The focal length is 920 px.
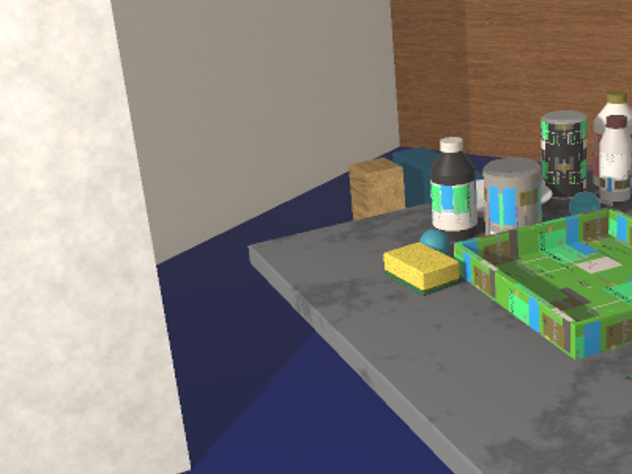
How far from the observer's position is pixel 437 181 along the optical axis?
4.009 ft

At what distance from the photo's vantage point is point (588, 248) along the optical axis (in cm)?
116.6

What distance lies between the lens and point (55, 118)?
200.5cm

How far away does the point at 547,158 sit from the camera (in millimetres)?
1339

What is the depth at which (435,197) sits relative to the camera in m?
1.234

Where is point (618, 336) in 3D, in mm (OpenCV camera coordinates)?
(310, 101, 924)

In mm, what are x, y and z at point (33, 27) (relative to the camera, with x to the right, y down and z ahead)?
(-581, -435, 1932)

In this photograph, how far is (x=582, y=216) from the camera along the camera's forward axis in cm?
117.9

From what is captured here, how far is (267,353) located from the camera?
9.673 feet

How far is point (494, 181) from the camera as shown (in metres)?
1.155

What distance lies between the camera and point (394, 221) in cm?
133.5
